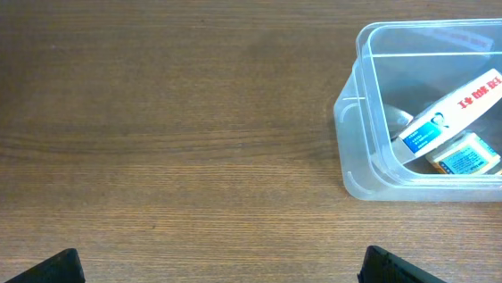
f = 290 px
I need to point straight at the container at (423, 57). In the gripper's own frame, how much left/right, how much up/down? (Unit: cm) 17.7 centimetres right, 4.3 centimetres up
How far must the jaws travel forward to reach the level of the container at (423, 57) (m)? Around 0.199 metres
